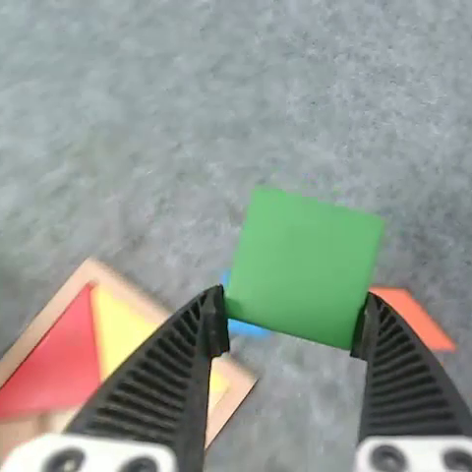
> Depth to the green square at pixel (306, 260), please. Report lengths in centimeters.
Estimated at 11.7 cm.
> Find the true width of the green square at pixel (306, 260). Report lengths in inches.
That'd be about 1.4 in.
